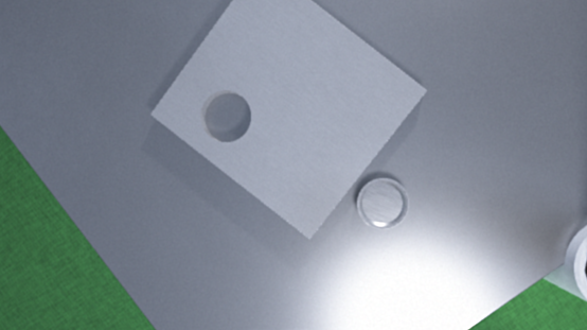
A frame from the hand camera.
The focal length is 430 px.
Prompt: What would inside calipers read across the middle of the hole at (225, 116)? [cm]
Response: 5

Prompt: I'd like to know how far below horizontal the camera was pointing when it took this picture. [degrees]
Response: 85

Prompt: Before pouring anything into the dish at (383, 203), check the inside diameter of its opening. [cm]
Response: 5

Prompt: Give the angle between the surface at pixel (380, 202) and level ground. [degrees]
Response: 0

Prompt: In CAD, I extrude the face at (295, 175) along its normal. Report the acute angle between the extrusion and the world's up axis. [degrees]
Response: 0

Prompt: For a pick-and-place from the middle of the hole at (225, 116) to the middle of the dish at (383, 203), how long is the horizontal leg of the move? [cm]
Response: 18

